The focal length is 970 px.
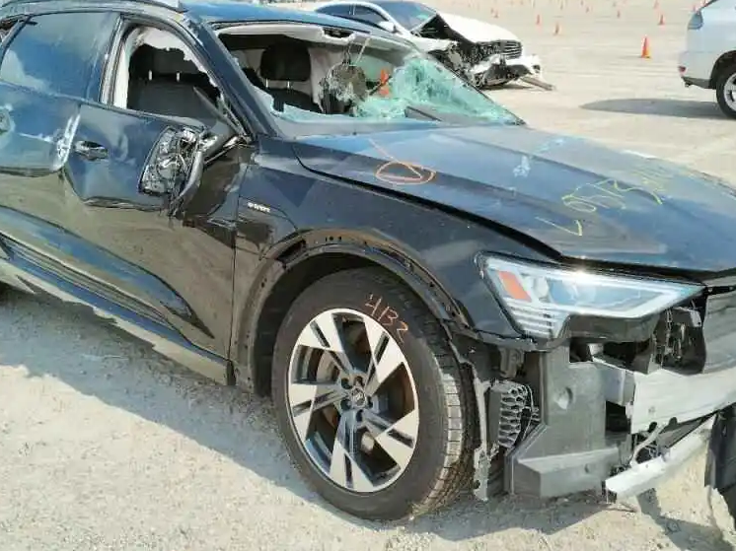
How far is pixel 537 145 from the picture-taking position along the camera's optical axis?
382 cm

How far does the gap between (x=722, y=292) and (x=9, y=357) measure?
3297 millimetres

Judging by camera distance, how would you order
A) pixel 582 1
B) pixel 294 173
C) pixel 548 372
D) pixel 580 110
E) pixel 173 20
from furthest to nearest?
pixel 582 1 → pixel 580 110 → pixel 173 20 → pixel 294 173 → pixel 548 372

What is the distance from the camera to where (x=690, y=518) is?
10.9 ft

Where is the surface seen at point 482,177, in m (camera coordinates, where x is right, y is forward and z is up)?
(0.38, 3.19, 0.32)

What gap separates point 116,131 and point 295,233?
1.16 m

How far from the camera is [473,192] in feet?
10.0

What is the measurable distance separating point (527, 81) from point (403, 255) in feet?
42.3

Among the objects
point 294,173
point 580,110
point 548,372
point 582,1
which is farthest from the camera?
point 582,1

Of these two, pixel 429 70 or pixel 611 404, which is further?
pixel 429 70

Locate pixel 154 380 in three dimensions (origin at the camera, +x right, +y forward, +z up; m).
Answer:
(-0.96, 4.41, -0.47)

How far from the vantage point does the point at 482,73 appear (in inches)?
624

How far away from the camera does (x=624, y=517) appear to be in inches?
132

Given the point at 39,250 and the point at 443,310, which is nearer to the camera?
the point at 443,310

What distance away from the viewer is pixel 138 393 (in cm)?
428

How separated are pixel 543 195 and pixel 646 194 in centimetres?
44

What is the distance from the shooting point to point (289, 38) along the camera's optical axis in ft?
15.6

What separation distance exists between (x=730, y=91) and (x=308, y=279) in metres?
10.6

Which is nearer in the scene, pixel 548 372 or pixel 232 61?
pixel 548 372

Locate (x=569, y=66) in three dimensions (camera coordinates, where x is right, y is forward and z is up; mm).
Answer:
(4265, 20210, 4420)

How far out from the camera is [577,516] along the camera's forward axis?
3.34 metres

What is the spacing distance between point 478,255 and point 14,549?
1741 mm

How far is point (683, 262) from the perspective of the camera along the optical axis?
290cm
